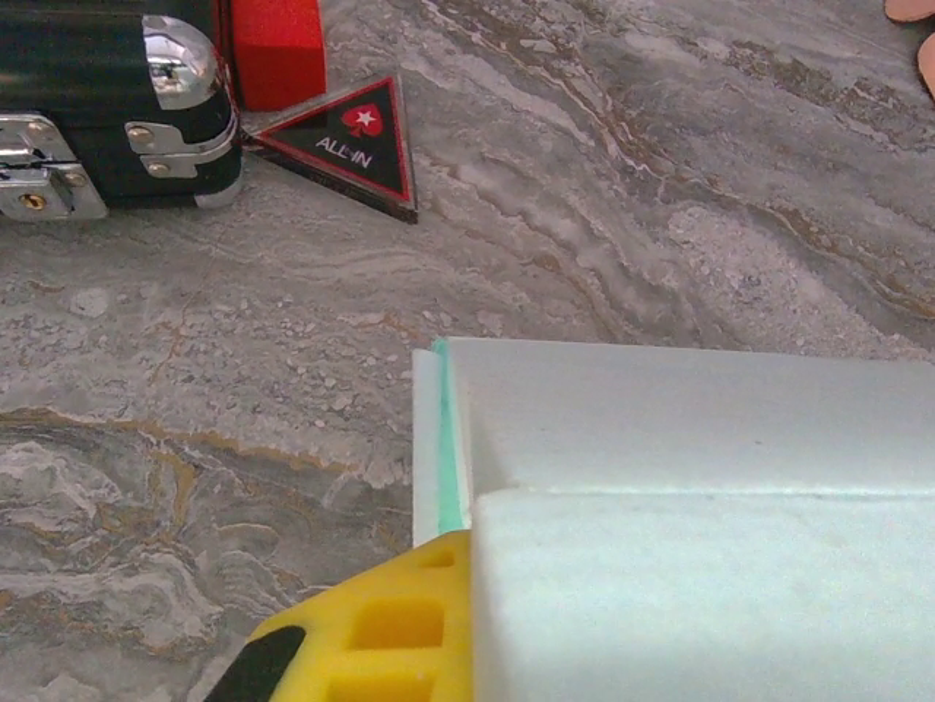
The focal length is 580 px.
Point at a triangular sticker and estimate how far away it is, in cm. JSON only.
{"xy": [342, 139], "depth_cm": 20.7}
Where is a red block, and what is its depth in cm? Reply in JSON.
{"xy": [278, 32], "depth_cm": 19.2}
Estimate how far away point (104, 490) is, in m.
0.16
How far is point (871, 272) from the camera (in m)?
0.24
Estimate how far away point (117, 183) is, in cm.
16.4
